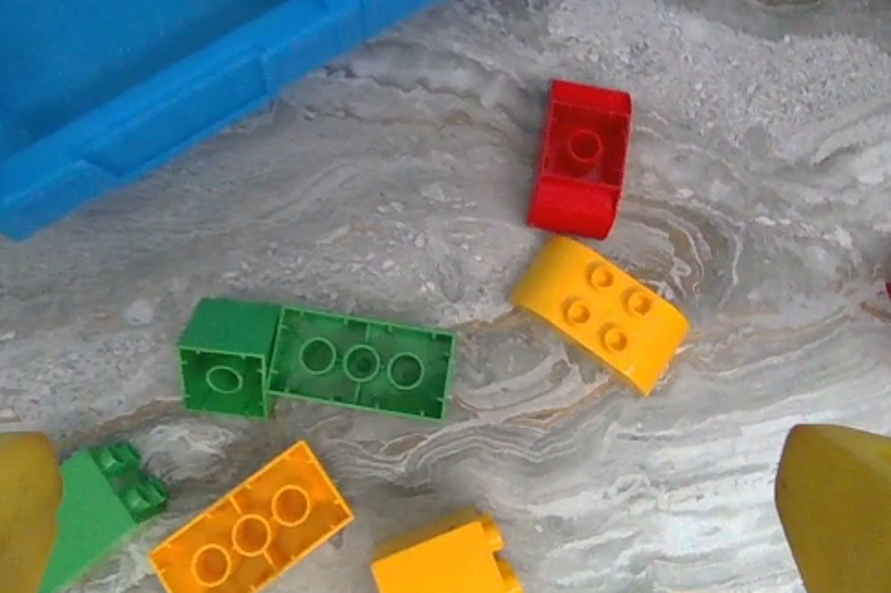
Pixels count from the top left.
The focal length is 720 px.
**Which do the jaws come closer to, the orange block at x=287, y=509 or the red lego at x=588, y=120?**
The orange block.

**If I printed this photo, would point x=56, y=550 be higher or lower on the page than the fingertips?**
Lower.

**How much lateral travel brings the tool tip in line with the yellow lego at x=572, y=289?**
Right by 5.9 centimetres.

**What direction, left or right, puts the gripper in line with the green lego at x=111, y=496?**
Left.

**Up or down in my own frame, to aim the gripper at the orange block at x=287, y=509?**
Down.

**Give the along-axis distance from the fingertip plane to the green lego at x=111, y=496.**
About 10.0 centimetres.

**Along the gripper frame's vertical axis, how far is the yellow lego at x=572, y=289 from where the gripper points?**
Down by 7.3 centimetres.

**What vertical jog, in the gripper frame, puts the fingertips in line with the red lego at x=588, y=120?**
Down by 2.3 centimetres.

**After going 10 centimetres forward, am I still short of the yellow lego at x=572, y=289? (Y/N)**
Y.

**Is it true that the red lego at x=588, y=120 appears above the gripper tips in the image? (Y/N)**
Y.

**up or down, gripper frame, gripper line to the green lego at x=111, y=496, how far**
Down by 11.8 centimetres.

